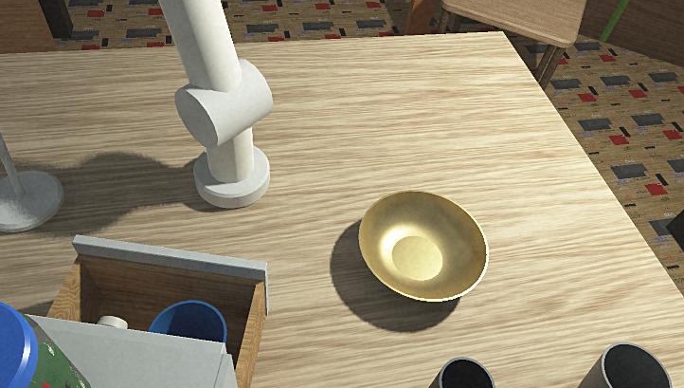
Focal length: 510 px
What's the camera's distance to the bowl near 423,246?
31.1 inches
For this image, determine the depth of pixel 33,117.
34.8 inches
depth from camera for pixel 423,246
31.1 inches
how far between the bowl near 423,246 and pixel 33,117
27.9 inches
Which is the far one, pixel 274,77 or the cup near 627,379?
Pixel 274,77
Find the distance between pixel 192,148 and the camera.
34.5 inches
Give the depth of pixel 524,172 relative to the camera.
36.0 inches
